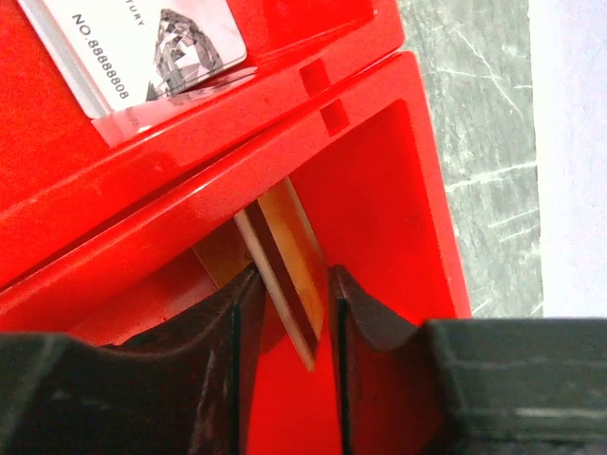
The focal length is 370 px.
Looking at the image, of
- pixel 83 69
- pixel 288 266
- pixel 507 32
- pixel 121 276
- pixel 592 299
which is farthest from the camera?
pixel 592 299

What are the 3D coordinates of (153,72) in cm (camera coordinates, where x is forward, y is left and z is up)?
(12.1, 5.2, 5.0)

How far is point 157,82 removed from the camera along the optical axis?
4.83 inches

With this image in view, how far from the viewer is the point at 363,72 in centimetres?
9.2

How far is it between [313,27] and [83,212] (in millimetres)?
88

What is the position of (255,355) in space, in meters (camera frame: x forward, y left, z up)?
(0.132, 0.020, -0.046)

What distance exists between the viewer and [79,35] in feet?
0.356

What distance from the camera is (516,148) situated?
1.019 feet

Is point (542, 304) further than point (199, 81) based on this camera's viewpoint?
Yes

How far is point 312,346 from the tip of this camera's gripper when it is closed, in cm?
3.3

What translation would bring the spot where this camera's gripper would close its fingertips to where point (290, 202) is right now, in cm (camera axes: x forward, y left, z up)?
(0.8, 0.5, 2.6)

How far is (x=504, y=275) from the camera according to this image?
33.4 centimetres

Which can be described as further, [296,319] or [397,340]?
[296,319]

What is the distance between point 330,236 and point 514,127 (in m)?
0.224

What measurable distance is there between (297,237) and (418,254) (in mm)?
49

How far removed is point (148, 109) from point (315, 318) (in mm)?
100

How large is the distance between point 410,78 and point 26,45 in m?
0.112

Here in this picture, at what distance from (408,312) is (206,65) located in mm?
125

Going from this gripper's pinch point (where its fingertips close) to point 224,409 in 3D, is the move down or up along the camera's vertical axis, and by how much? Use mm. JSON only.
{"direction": "down", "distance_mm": 26}

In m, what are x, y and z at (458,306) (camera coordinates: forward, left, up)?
(0.139, -0.055, -0.031)

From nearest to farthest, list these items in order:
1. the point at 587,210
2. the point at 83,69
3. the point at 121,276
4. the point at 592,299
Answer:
the point at 121,276 → the point at 83,69 → the point at 587,210 → the point at 592,299

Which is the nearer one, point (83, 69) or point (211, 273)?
point (83, 69)

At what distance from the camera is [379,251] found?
15.2 cm

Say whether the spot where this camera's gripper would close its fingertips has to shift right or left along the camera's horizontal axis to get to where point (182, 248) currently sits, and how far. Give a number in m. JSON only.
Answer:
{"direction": "left", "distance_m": 0.021}

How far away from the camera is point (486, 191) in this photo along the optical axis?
29.2 cm

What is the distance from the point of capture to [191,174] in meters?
0.072

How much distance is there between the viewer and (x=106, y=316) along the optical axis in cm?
13.7
